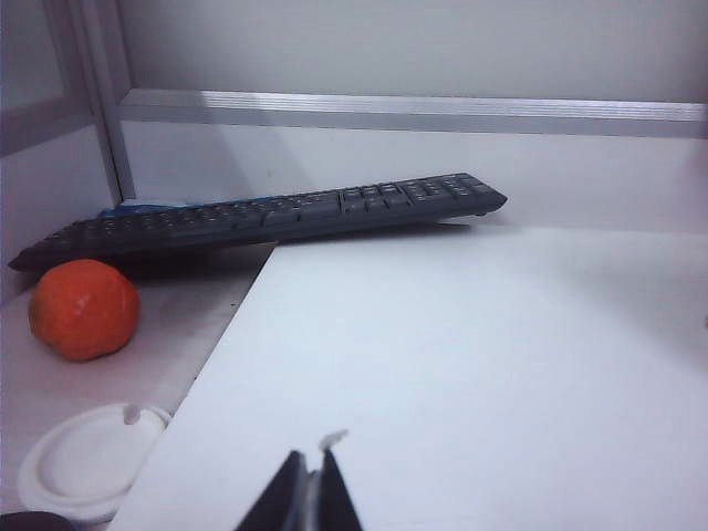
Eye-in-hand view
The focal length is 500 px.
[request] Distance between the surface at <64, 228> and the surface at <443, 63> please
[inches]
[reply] It comes to 16.4 inches.
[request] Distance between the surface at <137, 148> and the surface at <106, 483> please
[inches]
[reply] It comes to 16.8 inches.
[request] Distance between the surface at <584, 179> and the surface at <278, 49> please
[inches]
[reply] It comes to 14.3 inches.
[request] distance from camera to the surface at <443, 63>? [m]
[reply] I'd say 0.541 meters.
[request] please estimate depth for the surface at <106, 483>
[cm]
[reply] Around 25.3 centimeters.
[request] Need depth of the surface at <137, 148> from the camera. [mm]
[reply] Looks like 577 millimeters.
